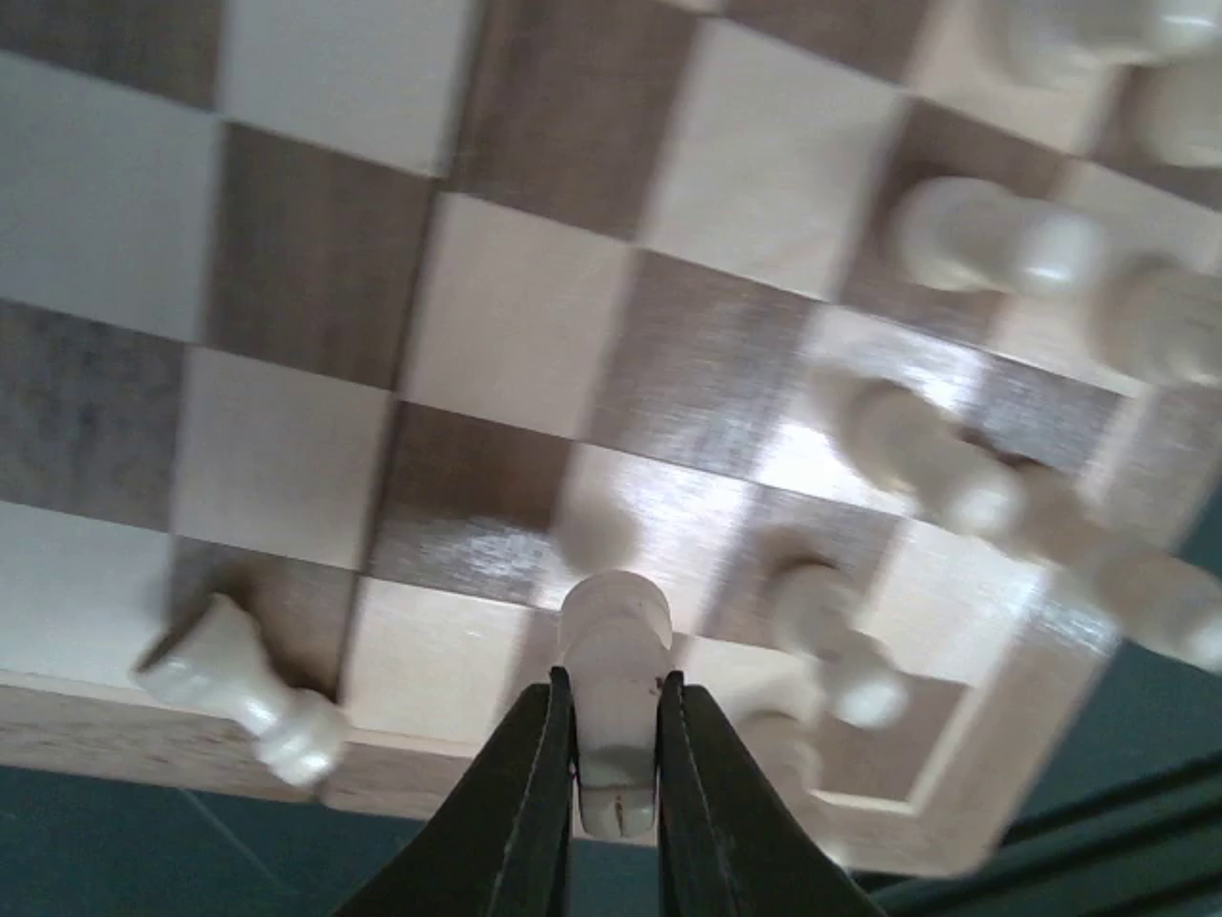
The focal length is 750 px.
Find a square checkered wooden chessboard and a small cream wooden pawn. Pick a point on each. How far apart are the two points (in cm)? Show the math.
Square checkered wooden chessboard: at (401, 300), depth ≈ 10.5 cm
Small cream wooden pawn: at (816, 602), depth ≈ 12.5 cm
Gap across the image ≈ 7.9 cm
Depth gap = 12.5 - 10.5 = 2.0 cm
Straight-line distance = sqrt(gap across the image^2 + depth gap^2) = sqrt(7.9^2 + 2.0^2) = 8.1 cm
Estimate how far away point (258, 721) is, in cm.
11.5
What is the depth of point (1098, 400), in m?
0.126
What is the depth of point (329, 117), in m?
0.096
